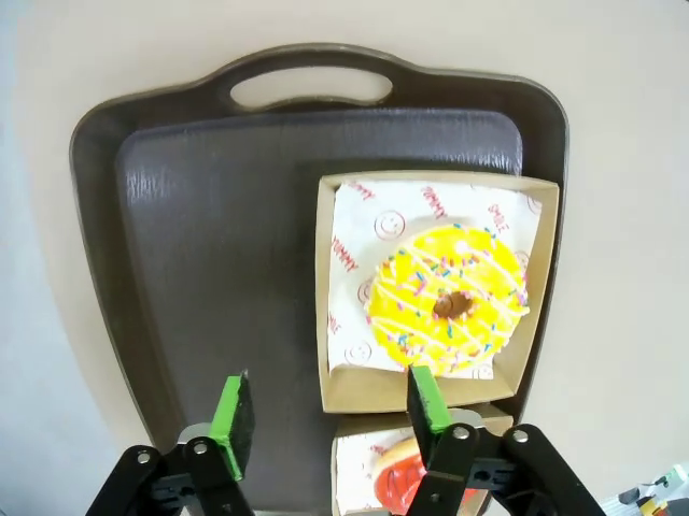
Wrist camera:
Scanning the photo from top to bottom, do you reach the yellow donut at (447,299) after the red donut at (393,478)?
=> No.
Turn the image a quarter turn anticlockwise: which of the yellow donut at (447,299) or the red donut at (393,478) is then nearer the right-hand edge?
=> The red donut.
